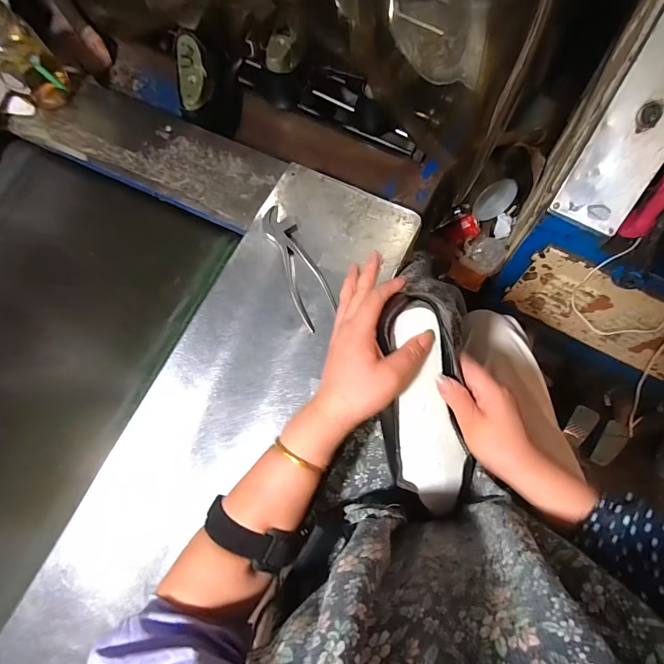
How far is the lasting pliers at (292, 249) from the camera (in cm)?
53.3
